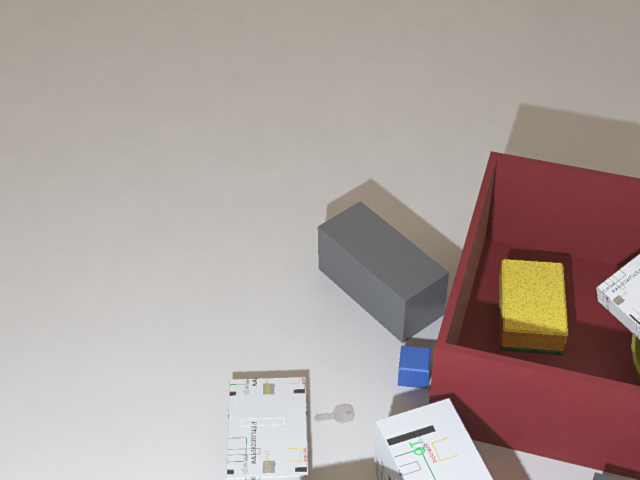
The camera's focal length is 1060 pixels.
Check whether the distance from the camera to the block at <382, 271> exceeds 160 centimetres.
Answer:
No
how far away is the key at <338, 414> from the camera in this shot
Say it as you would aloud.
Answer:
Ninety-eight centimetres
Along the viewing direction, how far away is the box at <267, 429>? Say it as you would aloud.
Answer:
Ninety-four centimetres
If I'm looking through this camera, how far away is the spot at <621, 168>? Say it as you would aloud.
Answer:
One hundred twenty-two centimetres
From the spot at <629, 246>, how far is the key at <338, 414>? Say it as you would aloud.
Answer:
Thirty-five centimetres
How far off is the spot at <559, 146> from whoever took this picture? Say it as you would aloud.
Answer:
One hundred twenty-four centimetres
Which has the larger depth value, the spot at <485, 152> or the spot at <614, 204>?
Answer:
The spot at <485, 152>
